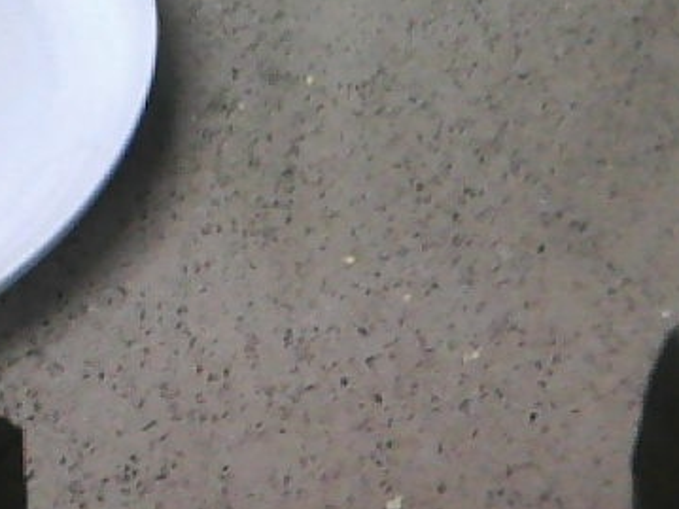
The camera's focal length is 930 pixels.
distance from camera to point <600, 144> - 30.4 centimeters
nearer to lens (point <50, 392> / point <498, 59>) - point <50, 392>
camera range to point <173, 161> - 29.4 centimeters
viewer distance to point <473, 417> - 25.7 centimeters
